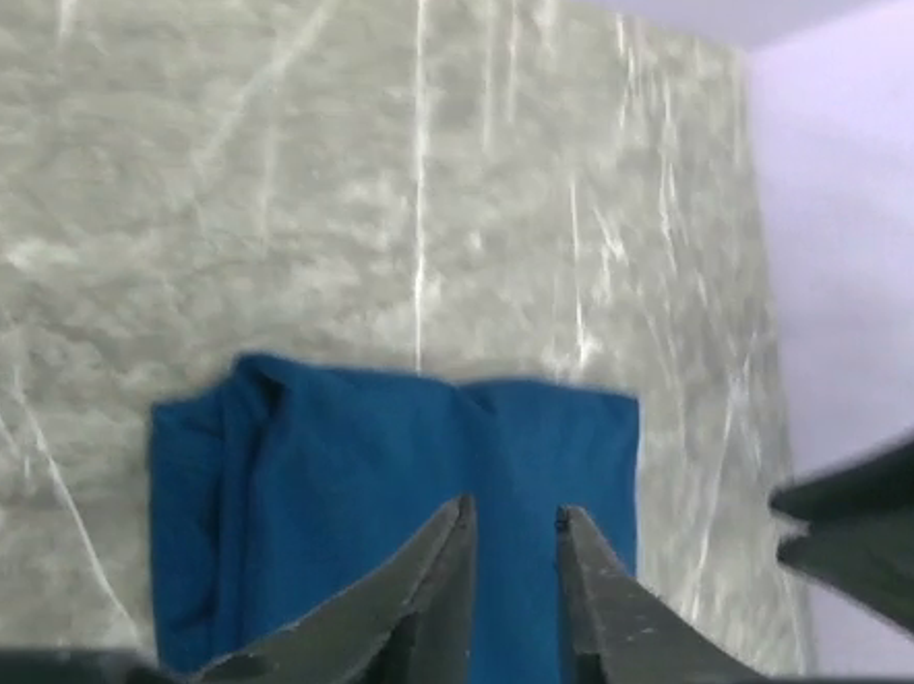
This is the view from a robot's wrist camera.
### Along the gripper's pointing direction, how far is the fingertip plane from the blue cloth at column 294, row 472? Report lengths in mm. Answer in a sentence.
The remaining forward travel before the fingers are even with the blue cloth is 85 millimeters.

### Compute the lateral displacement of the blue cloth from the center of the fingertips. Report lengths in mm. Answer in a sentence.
Centering the tool tip on the blue cloth calls for a sideways translation of 84 millimeters to the left.

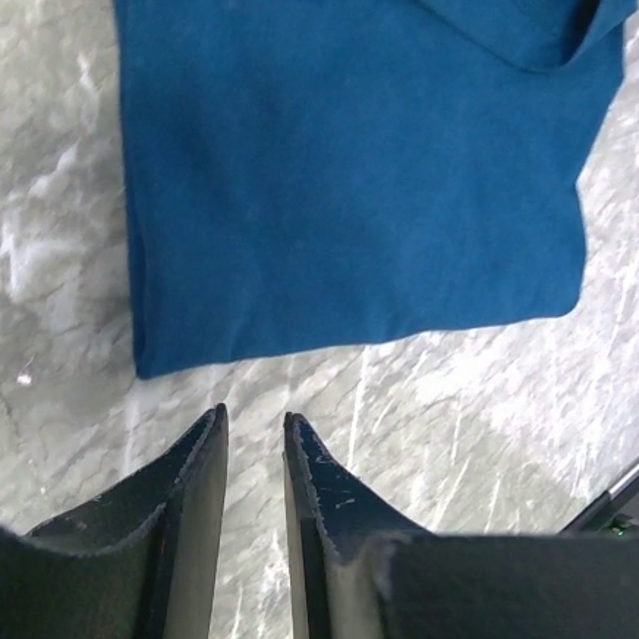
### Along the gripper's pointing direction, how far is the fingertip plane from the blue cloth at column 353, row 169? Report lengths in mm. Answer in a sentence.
The remaining forward travel before the fingers are even with the blue cloth is 95 millimeters.

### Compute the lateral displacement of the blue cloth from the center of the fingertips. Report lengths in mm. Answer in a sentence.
Centering the tool tip on the blue cloth calls for a sideways translation of 31 millimeters to the right.

